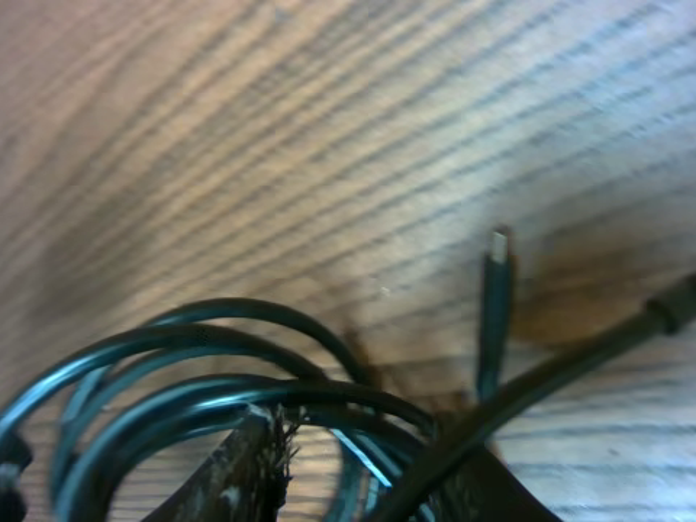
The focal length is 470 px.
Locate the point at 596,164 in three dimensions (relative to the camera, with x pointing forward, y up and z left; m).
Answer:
(0.105, 0.022, -0.057)

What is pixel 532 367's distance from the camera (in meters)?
0.116

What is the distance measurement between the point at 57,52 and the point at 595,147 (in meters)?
0.196

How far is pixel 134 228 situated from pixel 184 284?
0.031 m

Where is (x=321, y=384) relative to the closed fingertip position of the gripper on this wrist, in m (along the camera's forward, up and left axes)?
(0.021, 0.004, 0.010)

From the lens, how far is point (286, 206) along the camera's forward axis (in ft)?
0.474

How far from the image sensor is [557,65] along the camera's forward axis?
0.107 meters

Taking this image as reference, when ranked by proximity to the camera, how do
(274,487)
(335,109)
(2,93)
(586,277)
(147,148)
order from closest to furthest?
(274,487) → (586,277) → (335,109) → (147,148) → (2,93)

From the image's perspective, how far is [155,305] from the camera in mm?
175

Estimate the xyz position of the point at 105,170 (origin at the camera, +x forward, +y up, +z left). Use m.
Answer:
(0.180, 0.034, 0.092)

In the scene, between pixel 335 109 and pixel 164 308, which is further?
pixel 164 308

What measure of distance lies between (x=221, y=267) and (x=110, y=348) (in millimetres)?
50

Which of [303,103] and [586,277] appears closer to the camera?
[586,277]

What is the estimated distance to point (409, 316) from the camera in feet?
0.426

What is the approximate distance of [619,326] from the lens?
0.346 ft

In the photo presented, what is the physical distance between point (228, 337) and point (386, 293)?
0.144 ft

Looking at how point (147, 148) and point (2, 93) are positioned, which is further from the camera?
point (2, 93)

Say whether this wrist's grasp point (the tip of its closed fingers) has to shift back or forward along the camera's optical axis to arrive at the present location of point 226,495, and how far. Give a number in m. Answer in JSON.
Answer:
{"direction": "back", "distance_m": 0.034}

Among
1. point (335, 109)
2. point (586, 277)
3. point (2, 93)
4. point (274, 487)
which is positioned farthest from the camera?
point (2, 93)

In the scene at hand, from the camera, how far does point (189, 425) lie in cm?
12.2

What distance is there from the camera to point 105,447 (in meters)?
0.125

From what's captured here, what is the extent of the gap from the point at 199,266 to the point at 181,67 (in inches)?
2.62

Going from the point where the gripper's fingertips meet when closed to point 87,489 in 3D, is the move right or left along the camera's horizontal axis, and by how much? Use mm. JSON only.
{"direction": "left", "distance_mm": 73}

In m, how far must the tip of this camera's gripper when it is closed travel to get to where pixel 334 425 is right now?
0.022

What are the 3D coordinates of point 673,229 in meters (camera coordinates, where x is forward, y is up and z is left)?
(0.100, 0.007, -0.071)

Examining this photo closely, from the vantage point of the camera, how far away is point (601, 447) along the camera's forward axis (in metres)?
0.111

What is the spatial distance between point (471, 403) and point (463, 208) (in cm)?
5.2
